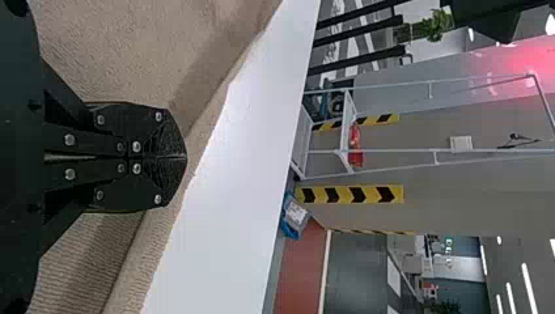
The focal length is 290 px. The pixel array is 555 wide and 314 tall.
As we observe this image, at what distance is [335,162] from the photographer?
2.162 metres

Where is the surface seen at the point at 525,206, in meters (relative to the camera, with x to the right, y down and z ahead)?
(1.441, 0.297, 1.665)

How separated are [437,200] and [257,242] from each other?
1791 millimetres

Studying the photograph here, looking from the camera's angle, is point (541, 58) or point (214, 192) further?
point (541, 58)

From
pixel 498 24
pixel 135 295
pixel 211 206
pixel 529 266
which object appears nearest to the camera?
pixel 135 295

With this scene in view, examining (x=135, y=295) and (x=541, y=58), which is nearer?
(x=135, y=295)

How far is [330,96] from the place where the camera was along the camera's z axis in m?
2.676

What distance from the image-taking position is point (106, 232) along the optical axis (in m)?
0.184

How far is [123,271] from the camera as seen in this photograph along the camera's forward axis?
0.188 m

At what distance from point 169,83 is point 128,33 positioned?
0.146 feet

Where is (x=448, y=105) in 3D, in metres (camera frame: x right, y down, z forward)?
(1.209, -0.367, 2.050)

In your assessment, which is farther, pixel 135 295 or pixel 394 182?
pixel 394 182

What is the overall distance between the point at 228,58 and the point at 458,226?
234.2cm

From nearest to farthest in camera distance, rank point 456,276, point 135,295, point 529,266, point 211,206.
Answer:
point 135,295 < point 211,206 < point 529,266 < point 456,276

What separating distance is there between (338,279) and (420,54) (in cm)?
820.7

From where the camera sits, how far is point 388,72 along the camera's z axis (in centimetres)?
243.4

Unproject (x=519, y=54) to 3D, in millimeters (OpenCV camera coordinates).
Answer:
(1708, -732, 2029)

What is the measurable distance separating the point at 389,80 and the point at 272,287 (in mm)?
1852

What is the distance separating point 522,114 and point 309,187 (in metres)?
1.450

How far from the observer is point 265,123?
373 millimetres

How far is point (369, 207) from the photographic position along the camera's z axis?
6.878 feet

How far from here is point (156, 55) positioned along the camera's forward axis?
0.723 feet

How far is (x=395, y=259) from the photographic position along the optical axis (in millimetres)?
6468
